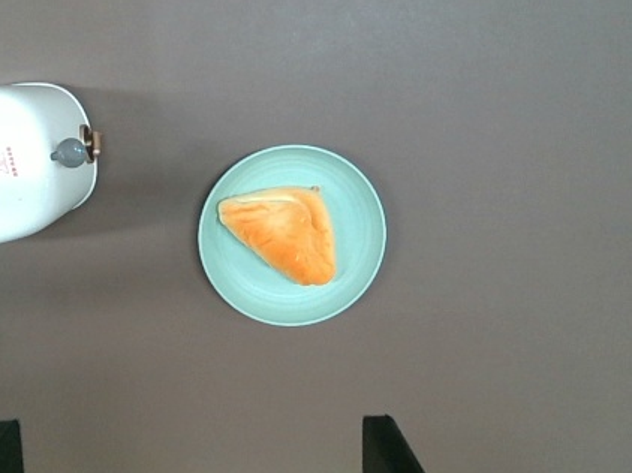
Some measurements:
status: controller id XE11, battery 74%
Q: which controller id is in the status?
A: The controller id is XE11.
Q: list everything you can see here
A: A piece of bread on a light green plate, part of a white appliance with a grey knob, and dark gripper tips, all over a grey-brown surface.
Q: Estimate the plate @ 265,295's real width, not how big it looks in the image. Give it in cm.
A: 20.2
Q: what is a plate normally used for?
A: A plate is normally used for holding or serving food.
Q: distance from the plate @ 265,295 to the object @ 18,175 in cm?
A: 30.2
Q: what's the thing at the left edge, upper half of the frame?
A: a white appliance with a grey knob
